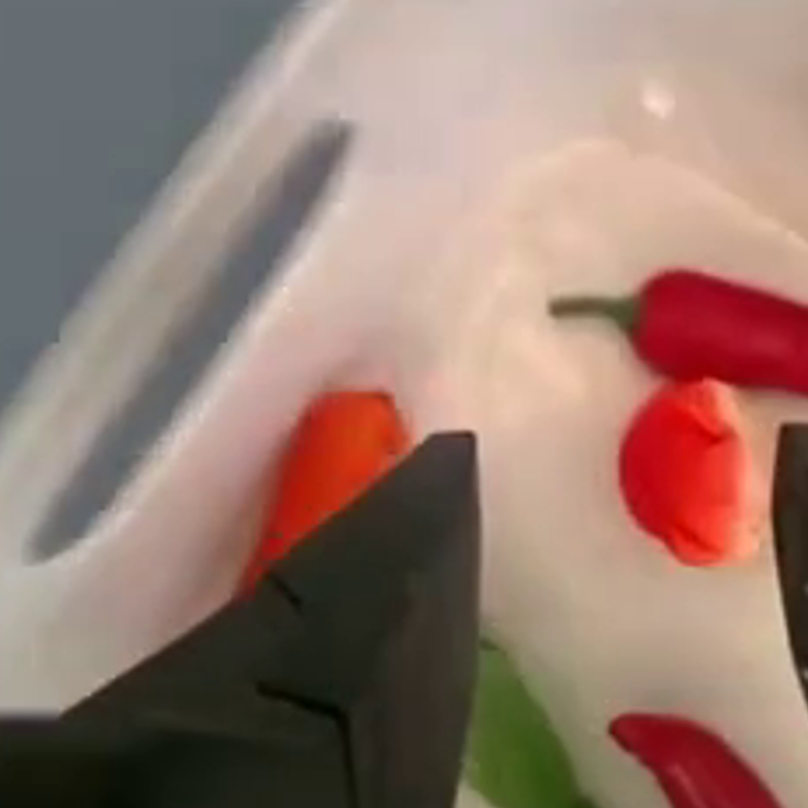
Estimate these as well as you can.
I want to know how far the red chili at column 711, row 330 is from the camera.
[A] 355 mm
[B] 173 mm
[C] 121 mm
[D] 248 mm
[B]
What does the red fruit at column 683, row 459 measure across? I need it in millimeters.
20 mm
